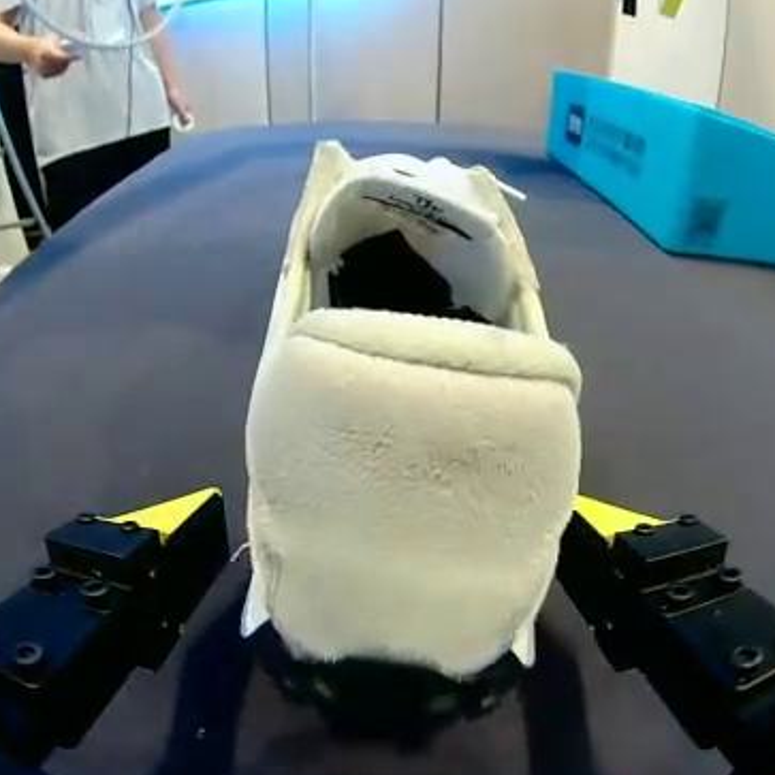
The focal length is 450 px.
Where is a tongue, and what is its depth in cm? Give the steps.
Pixel: (389, 193)
Edges: (326, 198), (504, 251)
Size in pixels = sqrt((504 - 326)^2 + (251 - 198)^2) = 186 px
Physical size: about 5.0 cm
Distance from the camera = focal length * physical size / size in pixels = 450 * 5.0 / 186 = 12.1 cm
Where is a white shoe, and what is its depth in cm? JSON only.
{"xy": [470, 428], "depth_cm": 6.1}
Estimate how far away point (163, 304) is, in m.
0.277
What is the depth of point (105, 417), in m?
0.193
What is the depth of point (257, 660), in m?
0.111
